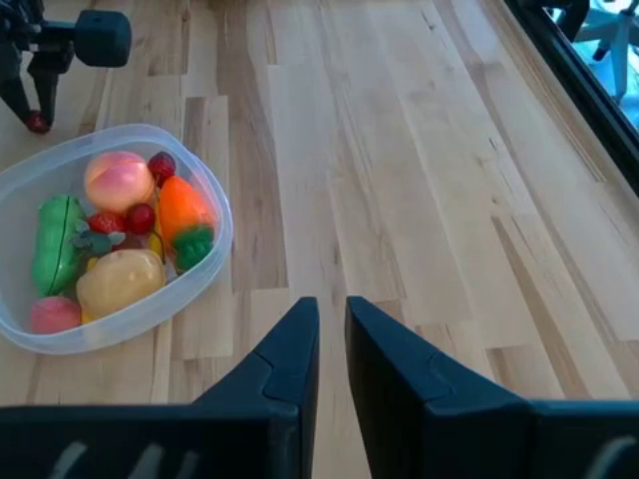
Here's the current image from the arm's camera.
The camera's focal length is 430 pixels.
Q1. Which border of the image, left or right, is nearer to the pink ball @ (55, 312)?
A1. left

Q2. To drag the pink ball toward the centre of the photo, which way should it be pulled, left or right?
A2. right

